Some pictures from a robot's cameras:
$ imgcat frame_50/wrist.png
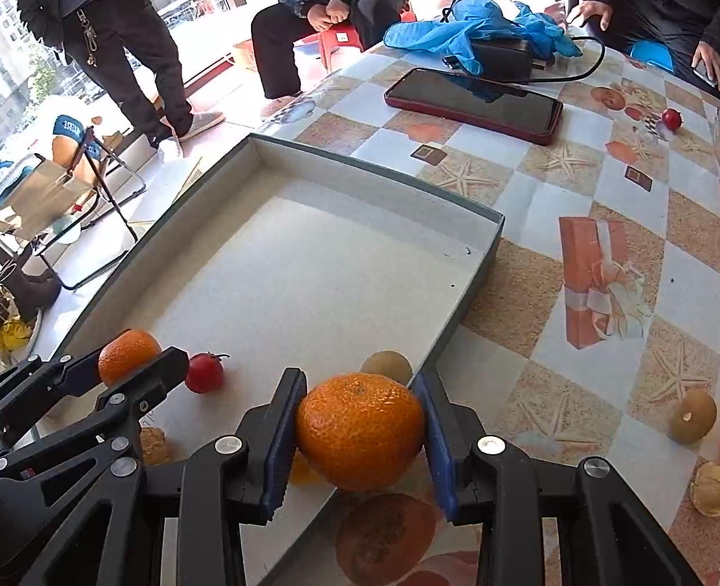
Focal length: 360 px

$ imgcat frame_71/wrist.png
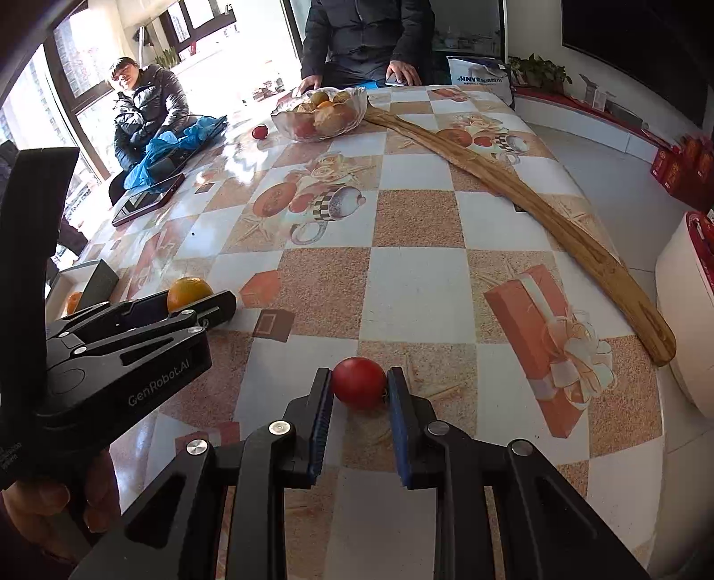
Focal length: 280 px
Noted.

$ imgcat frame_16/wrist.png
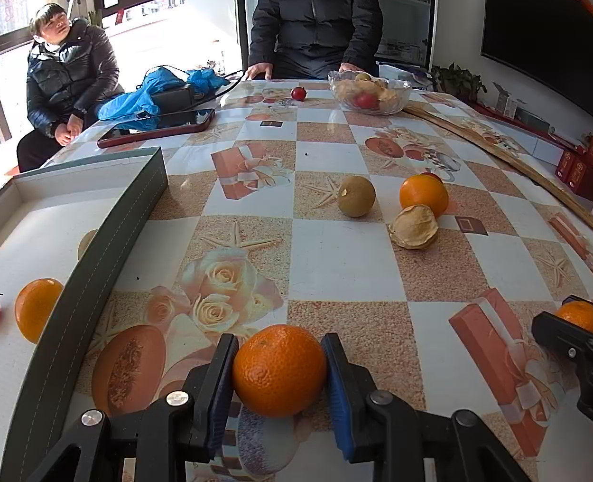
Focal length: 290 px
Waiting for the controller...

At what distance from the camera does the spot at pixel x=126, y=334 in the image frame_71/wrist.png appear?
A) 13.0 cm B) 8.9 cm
B
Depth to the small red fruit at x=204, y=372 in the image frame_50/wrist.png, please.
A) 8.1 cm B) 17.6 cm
B
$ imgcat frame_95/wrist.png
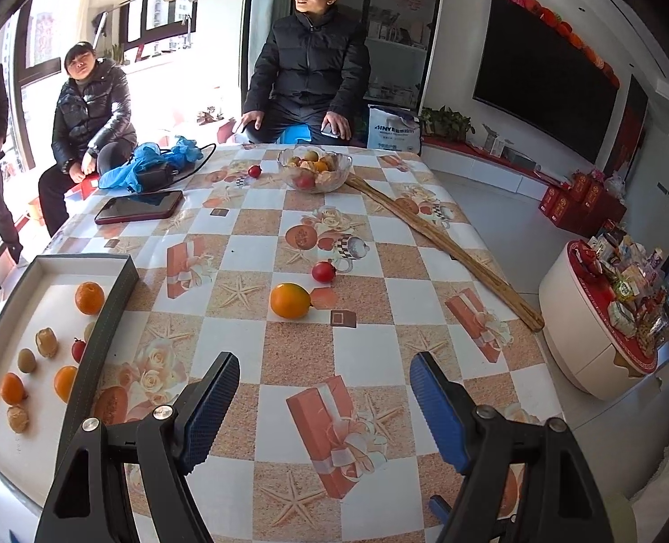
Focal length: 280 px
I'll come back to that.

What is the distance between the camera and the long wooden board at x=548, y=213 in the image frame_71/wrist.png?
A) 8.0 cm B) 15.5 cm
B
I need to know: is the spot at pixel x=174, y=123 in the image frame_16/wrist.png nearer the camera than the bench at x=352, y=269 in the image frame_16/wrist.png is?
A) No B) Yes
A
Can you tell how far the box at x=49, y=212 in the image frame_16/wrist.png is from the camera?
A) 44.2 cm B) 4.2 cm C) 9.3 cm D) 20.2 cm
D
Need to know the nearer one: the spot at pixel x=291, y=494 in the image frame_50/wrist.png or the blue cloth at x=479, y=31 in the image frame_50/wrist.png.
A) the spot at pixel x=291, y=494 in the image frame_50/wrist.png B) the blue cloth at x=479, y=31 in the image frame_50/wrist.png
A
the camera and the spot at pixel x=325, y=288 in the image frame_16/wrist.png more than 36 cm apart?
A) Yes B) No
B
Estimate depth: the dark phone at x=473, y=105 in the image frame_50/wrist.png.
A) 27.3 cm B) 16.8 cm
A
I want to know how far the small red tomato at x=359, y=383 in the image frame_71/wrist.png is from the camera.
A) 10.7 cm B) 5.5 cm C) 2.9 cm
A
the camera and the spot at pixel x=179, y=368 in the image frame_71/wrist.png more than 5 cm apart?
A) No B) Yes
B
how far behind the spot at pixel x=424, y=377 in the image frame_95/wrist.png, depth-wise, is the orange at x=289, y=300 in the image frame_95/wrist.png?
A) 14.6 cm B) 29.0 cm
A
